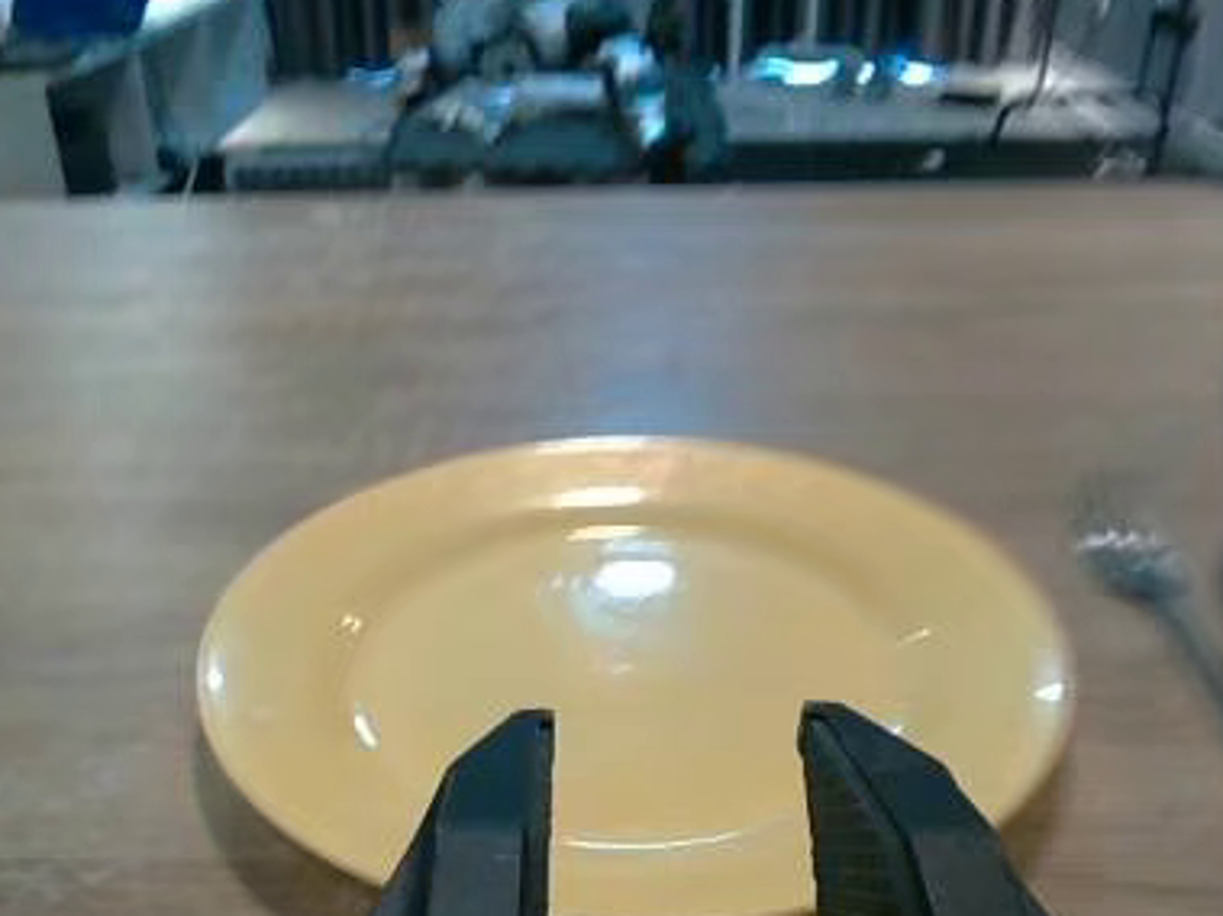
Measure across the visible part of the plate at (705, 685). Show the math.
Physical size ≈ 19.6 cm
Edges: (198, 685), (1069, 685)
Size in pixels = 1069 - 198 = 871 px
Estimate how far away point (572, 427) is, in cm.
47.1
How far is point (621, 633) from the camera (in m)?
0.335
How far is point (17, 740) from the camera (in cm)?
31.9
